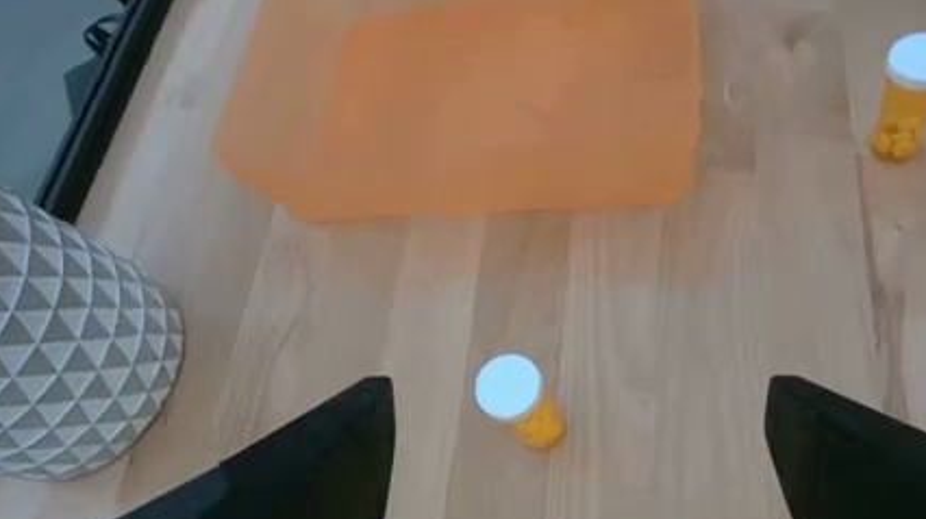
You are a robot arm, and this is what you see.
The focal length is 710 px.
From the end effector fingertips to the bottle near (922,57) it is 26.4 cm.
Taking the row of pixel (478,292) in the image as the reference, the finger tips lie below it.
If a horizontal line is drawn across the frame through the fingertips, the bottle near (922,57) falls above it.
